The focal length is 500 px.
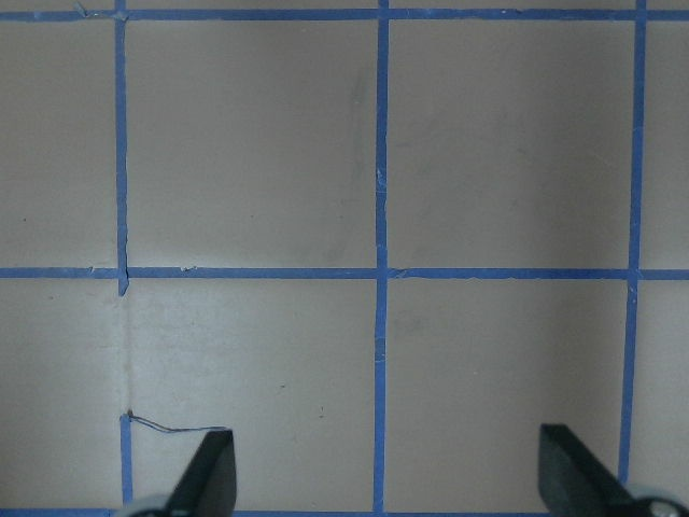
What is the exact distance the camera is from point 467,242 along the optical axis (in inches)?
18.55

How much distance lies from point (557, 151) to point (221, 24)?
331 millimetres

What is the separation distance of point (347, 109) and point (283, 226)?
12.4 centimetres

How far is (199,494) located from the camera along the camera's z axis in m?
0.113

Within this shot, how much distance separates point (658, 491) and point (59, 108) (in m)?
0.681

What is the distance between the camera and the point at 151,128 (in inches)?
18.31

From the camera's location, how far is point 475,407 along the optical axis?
1.583 feet

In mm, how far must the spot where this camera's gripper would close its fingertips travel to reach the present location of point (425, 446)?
354

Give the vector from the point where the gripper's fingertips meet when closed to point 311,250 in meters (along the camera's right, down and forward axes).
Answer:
(-0.045, -0.065, 0.312)

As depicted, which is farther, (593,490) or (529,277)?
(529,277)

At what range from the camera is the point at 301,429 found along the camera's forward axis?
1.591 feet

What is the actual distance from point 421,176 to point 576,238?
0.516 feet

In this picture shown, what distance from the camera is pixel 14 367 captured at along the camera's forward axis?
18.98 inches

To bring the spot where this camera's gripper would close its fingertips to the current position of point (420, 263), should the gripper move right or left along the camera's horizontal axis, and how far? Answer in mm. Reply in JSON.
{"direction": "right", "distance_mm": 58}

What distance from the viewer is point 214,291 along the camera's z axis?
476 mm

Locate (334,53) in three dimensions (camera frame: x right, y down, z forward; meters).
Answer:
(-0.011, -0.188, 0.459)

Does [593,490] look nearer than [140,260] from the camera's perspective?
Yes

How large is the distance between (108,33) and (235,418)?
37.9cm

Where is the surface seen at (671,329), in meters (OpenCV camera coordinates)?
(0.310, 0.067, 0.476)

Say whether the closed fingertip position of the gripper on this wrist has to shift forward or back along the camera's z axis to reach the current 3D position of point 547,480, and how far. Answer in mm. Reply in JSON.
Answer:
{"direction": "back", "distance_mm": 21}

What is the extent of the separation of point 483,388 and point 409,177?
21.4cm

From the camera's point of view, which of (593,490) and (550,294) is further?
(550,294)

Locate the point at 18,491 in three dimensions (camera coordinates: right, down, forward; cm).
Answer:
(-32.5, 23.1, 49.1)

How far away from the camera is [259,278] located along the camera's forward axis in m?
0.475

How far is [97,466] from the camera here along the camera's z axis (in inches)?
19.24
